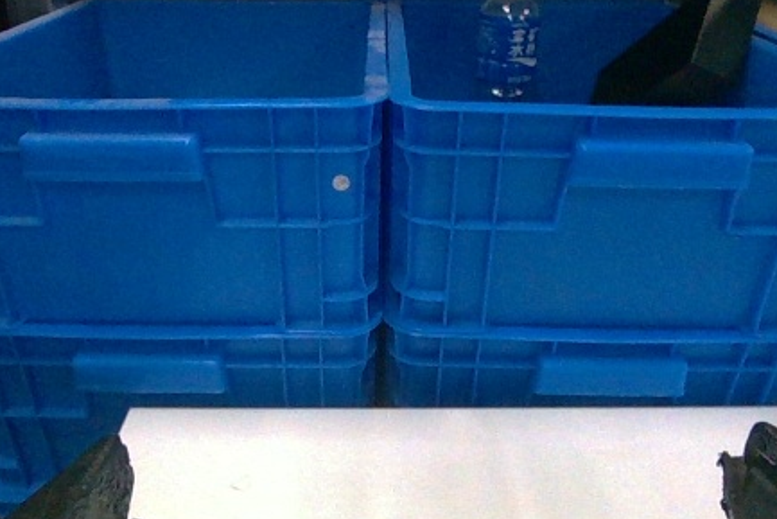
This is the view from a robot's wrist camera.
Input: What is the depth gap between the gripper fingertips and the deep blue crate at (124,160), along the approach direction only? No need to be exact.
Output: 0.32 meters.
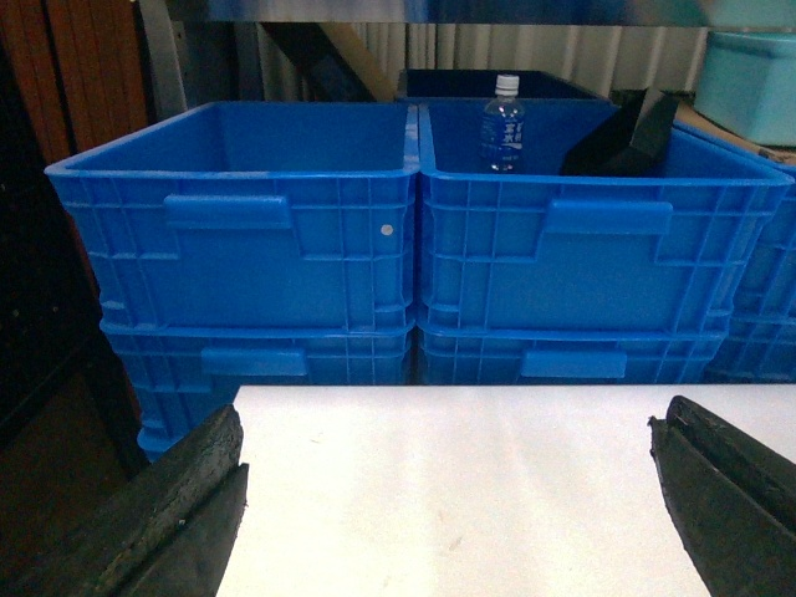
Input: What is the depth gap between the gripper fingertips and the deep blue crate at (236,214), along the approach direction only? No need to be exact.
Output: 0.32 meters.
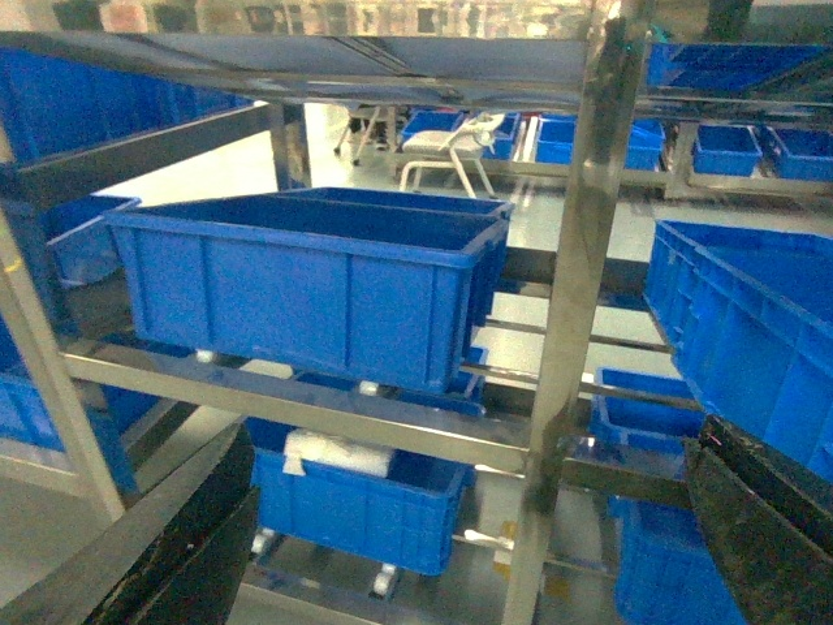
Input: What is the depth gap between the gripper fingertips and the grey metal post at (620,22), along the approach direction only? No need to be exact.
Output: 0.32 meters.
